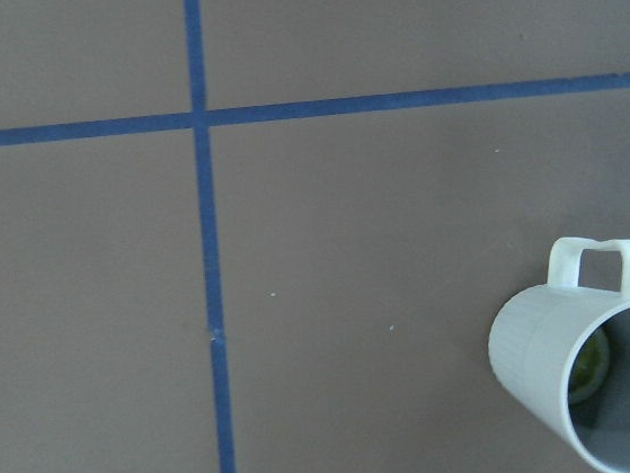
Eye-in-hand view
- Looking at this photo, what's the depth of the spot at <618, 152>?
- It's roughly 34.6 cm from the lens.
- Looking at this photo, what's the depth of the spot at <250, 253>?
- It's roughly 33.7 cm from the lens.
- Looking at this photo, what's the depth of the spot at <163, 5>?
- It's roughly 33.1 cm from the lens.
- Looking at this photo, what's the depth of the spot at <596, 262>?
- It's roughly 34.7 cm from the lens.
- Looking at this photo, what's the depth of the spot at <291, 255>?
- It's roughly 33.8 cm from the lens.
